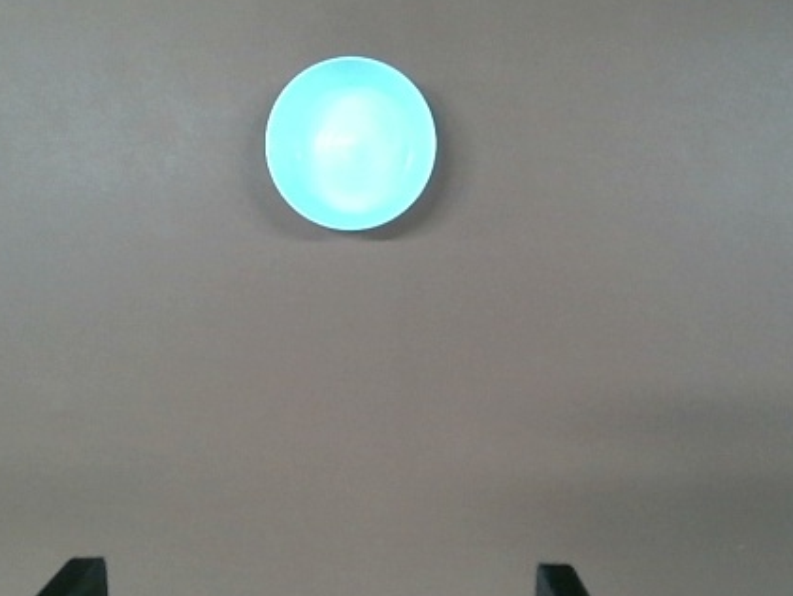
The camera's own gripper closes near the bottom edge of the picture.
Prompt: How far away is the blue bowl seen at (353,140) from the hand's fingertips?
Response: 426 millimetres

